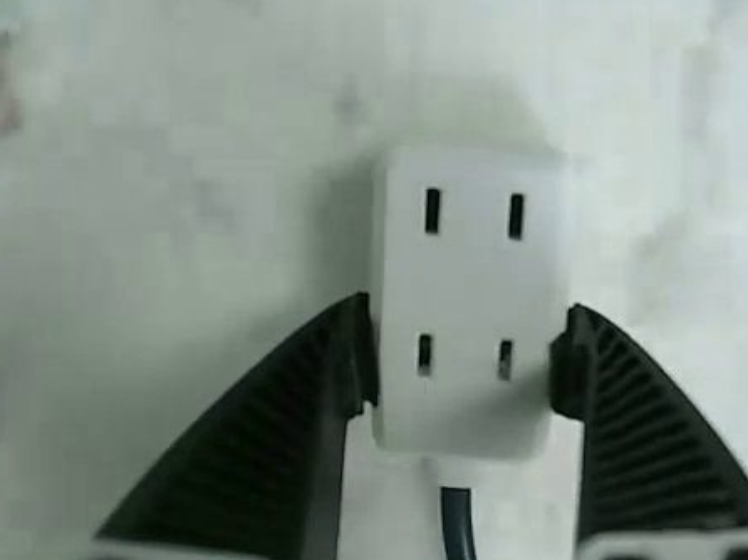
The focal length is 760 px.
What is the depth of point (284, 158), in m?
0.156
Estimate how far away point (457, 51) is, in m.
0.146
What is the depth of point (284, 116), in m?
0.154
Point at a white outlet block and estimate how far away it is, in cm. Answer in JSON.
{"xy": [470, 285], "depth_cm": 12.1}
